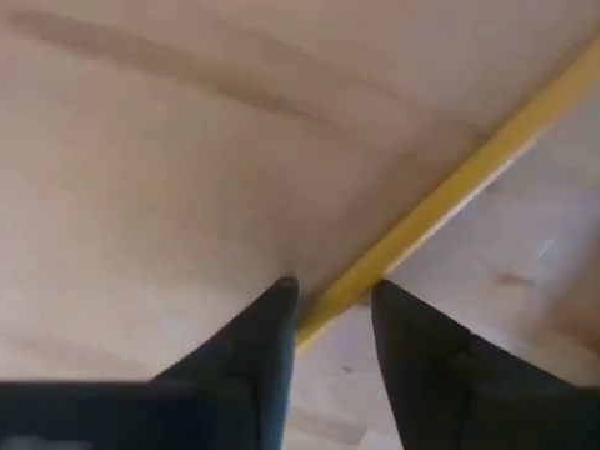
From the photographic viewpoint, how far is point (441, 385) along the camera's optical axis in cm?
6.3

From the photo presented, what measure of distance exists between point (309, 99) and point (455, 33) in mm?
32

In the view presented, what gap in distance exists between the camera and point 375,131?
85 mm

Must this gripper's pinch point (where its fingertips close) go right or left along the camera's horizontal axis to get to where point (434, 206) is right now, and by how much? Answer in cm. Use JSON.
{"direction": "right", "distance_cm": 2.1}

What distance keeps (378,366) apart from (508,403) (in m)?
0.07

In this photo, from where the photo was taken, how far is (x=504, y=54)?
82 mm

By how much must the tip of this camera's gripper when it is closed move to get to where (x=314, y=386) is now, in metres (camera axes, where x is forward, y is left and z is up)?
(0.001, 0.006, -0.026)

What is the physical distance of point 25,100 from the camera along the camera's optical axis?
0.254ft

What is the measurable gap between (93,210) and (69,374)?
0.154 feet

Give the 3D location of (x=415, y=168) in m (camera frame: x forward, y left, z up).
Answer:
(0.089, -0.026, 0.013)

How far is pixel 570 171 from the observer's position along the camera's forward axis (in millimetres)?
92

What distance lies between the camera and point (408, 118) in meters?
0.09

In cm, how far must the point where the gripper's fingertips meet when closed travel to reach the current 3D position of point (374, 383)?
2.7

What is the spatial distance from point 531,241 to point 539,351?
0.03m

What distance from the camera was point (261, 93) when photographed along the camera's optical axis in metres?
0.08

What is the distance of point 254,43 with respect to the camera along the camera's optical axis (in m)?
0.08

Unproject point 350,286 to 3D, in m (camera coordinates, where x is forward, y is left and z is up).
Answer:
(0.099, -0.012, -0.015)

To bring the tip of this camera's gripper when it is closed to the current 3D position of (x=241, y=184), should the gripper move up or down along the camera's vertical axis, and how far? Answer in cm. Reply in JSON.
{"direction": "up", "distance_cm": 2.7}

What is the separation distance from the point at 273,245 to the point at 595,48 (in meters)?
0.08

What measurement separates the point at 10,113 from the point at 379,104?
0.07 meters

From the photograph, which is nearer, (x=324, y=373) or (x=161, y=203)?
(x=161, y=203)

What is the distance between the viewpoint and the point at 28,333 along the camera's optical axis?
9.6cm

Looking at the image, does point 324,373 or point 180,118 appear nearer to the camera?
point 180,118

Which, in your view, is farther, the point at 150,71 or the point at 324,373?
the point at 324,373

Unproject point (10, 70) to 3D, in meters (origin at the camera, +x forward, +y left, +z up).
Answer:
(0.076, 0.055, 0.029)
